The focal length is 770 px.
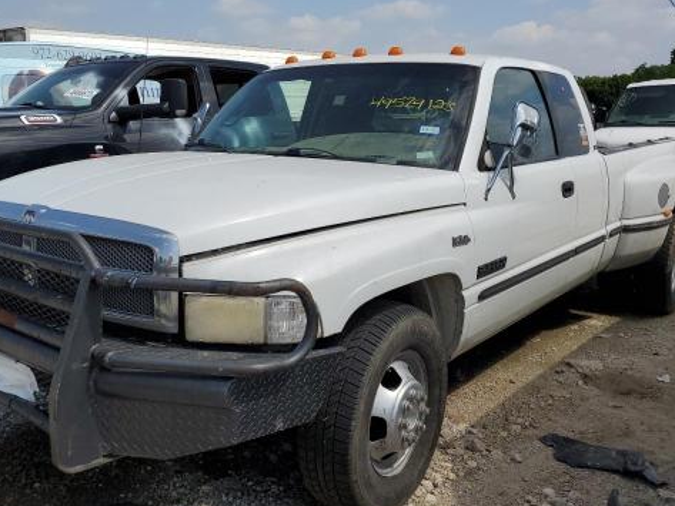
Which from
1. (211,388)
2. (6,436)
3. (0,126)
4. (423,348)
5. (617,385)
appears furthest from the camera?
(0,126)

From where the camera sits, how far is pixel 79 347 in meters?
2.30

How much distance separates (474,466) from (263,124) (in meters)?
2.03

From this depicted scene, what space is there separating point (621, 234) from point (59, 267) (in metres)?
3.90

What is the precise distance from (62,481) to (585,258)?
321 cm

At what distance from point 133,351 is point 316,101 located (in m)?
2.11

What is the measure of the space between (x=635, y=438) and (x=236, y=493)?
1.99 metres

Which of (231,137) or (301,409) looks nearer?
(301,409)

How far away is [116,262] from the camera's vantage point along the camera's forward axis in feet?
8.30

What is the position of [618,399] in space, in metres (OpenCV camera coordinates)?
(1.55, 0.81, 4.34)

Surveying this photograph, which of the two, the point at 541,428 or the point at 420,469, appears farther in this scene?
the point at 541,428

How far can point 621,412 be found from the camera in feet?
13.6

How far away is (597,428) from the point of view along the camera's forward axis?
13.0 ft

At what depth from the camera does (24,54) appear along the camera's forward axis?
9285mm

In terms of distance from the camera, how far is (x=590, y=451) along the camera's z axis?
144 inches

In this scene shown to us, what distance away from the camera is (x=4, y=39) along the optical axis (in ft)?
38.6

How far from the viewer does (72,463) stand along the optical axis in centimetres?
230

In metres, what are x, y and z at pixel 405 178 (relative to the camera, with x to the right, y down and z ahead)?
(0.28, -0.31, 3.20)

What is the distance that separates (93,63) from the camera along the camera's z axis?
6840 millimetres

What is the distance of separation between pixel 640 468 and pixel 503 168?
1472mm

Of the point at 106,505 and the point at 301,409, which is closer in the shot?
the point at 301,409

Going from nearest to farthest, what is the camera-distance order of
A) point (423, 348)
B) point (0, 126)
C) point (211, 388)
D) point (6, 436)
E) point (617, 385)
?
point (211, 388), point (423, 348), point (6, 436), point (617, 385), point (0, 126)

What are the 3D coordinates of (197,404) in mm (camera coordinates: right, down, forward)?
(-422, 456, 2297)
